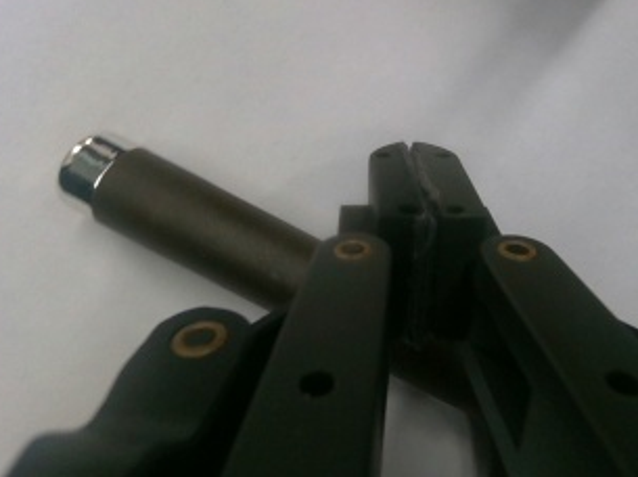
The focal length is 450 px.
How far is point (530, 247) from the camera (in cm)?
8.0
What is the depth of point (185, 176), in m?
0.101
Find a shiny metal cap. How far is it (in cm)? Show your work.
Pixel: (86, 162)
Endpoints: (69, 193), (105, 139)
Apparent size = sqrt((105 - 69)^2 + (193 - 139)^2) = 65 px
Physical size ≈ 1.5 cm
Depth = focal length * physical size / apparent size = 450 * 1.5 / 65 = 10.4 cm
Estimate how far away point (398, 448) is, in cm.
10.2
